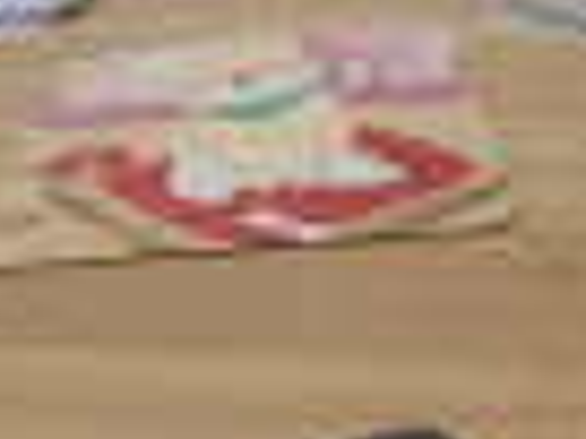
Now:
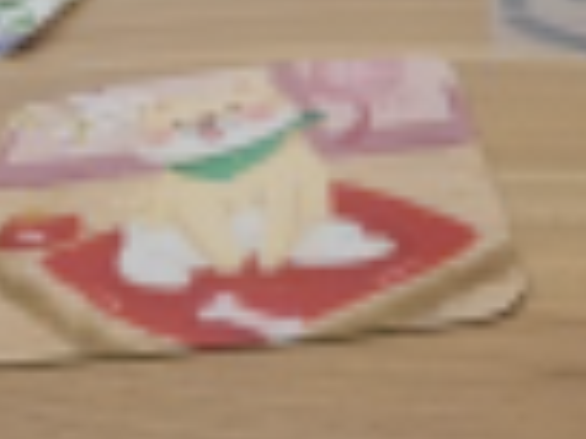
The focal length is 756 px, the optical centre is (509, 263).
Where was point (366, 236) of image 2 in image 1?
[382, 166]
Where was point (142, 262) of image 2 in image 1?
[189, 183]
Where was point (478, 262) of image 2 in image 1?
[477, 186]
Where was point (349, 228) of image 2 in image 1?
[367, 159]
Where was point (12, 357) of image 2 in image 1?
[76, 255]
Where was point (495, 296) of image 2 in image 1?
[491, 211]
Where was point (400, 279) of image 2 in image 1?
[412, 198]
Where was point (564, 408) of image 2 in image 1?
[547, 297]
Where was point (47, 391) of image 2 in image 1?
[106, 282]
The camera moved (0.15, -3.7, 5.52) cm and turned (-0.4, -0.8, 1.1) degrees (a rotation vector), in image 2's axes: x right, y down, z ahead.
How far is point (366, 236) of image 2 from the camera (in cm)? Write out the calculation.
In image 1: (382, 166)
Lens distortion: small
Corrected for the turn = (382, 166) rotated by (0.4, 0.8, -1.1) degrees = (391, 163)
Shift in y = 163 − 236 = -73 px
Pixels from centre = 163 − 263 = -100 px
Depth = (focal length × move down − pixels from centre × move ahead) ÷ shift = (756 × (-3.7) − (-100) × 5.52) ÷ (-73) = (-2797.2 − (-552)) ÷ (-73) = -2245.2 ÷ (-73) = 30.8 cm
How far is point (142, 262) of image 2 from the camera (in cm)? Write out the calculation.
In image 1: (189, 183)
Lens distortion: too large to triangulate
Depth by eye ≈ 28.2 cm
